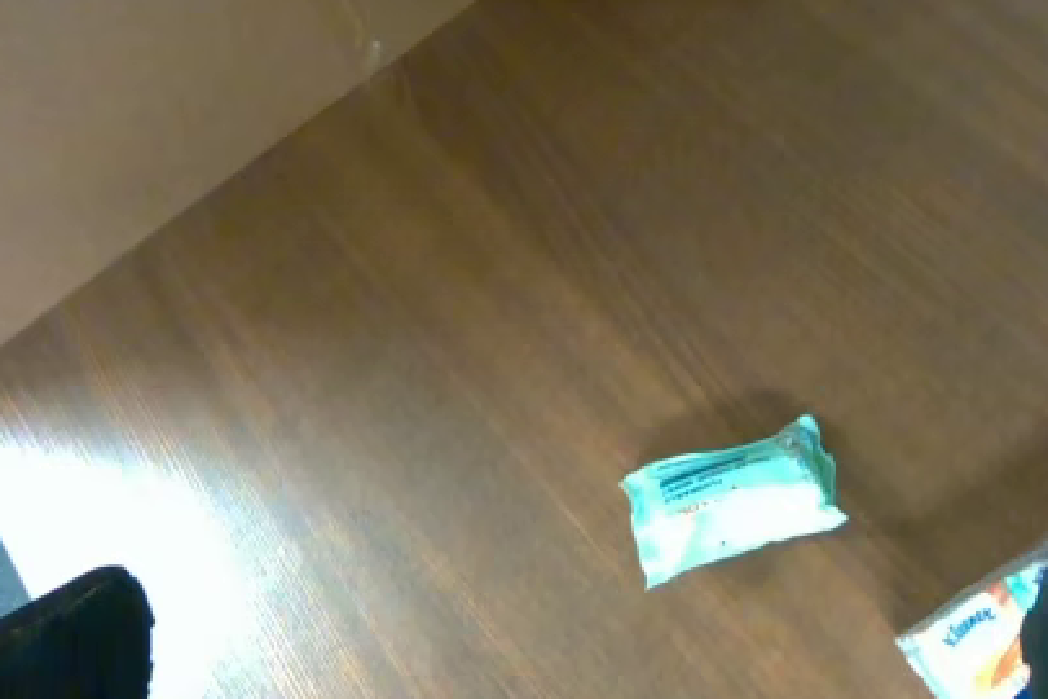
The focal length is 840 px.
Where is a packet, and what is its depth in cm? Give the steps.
Location: (725, 503)
Edge pixels: (635, 530), (835, 465)
Size in pixels = √((835 − 635)² + (530 − 465)²) = 210 px
Real size ≈ 11.5 cm
Depth = focal length × real size / size in pixels = 840 × 11.5 / 210 = 46.0 cm
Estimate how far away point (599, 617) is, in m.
0.471
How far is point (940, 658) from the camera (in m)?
0.401
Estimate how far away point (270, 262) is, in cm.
58.4
